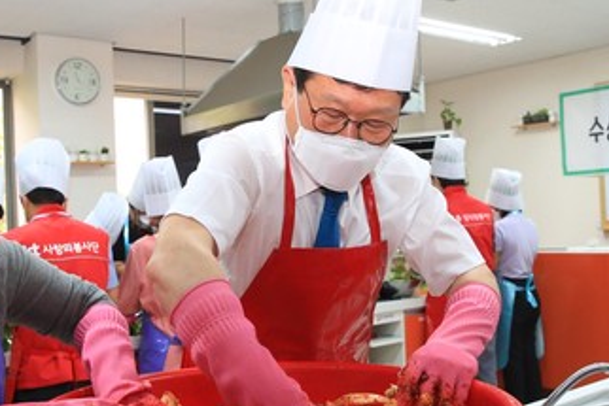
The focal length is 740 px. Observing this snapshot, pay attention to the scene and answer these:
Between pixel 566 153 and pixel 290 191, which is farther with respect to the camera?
pixel 566 153

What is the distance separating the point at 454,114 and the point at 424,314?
4.45m

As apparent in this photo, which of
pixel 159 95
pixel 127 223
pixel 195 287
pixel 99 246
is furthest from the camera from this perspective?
pixel 159 95

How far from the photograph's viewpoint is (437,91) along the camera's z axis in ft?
31.1

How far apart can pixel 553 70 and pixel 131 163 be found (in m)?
4.66

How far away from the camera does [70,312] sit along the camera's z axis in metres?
1.33

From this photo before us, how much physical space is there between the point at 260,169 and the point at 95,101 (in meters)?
5.39

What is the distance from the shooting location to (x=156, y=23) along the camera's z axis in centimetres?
606

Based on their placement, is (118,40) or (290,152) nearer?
(290,152)

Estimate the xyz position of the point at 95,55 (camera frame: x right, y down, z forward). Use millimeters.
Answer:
(-1855, -1309, 6427)

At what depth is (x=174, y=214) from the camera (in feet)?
4.04

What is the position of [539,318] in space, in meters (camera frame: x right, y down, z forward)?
(1.76, 0.87, 5.69)

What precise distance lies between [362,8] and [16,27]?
521 centimetres

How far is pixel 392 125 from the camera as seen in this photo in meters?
1.36

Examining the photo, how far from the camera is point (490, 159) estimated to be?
896 centimetres

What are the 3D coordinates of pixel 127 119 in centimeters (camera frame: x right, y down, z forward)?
(-180, -85, 739)

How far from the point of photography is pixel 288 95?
147cm

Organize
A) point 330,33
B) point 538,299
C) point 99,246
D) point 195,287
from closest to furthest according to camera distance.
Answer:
1. point 195,287
2. point 330,33
3. point 99,246
4. point 538,299

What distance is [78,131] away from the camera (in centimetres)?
628

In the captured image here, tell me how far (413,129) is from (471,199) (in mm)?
5150

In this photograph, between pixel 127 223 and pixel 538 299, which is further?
pixel 538 299

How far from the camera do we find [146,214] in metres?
4.74

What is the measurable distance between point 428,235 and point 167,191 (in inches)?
125
